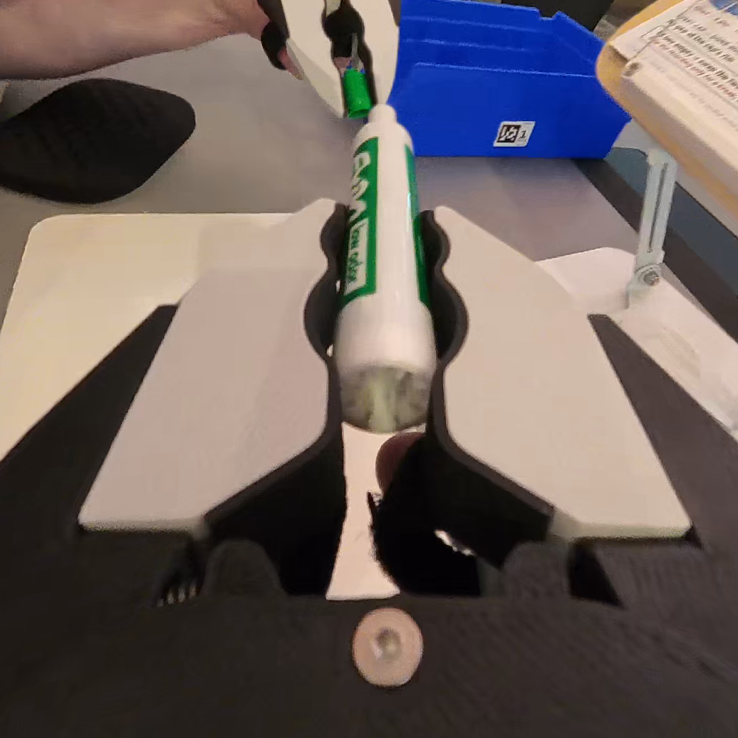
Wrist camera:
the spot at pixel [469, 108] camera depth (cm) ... 51.6
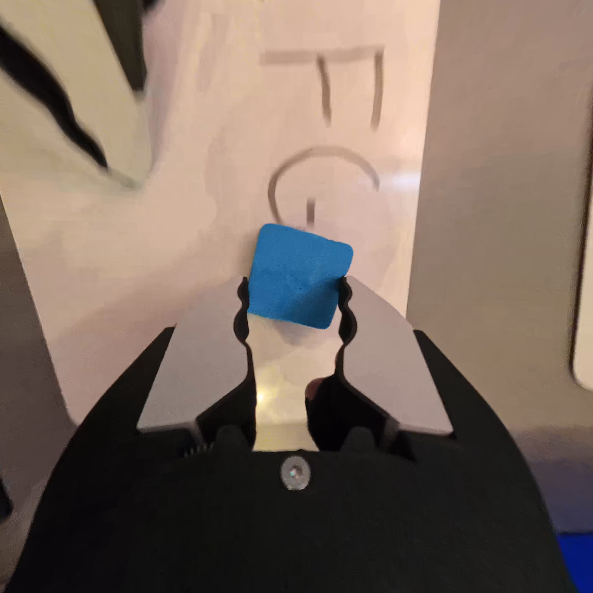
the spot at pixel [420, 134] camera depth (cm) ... 14.1
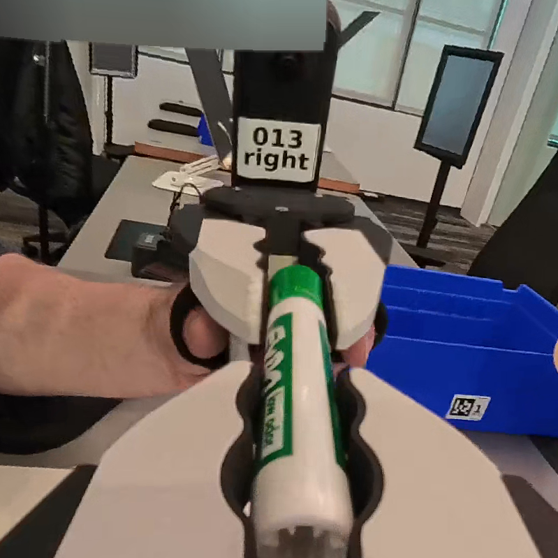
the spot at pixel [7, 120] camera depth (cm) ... 217.3
